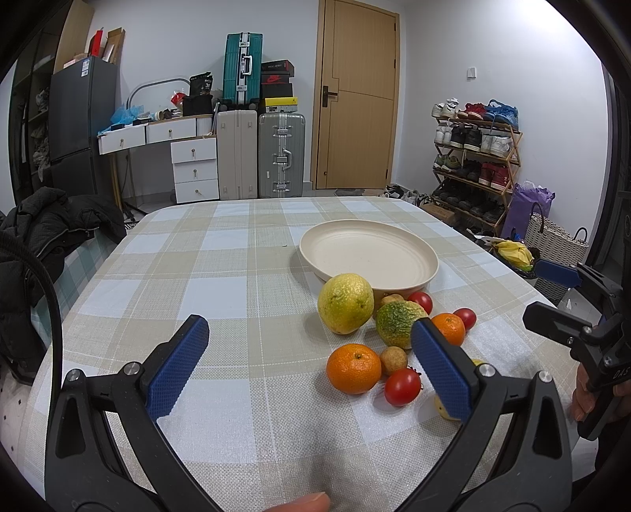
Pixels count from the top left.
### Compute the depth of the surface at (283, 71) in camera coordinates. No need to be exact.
about 155cm

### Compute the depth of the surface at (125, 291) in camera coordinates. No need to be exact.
about 24cm

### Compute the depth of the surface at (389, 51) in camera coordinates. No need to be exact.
about 189cm

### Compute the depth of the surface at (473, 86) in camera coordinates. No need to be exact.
about 128cm

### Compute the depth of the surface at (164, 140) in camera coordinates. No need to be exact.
about 139cm

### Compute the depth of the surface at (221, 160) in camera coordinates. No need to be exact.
about 161cm

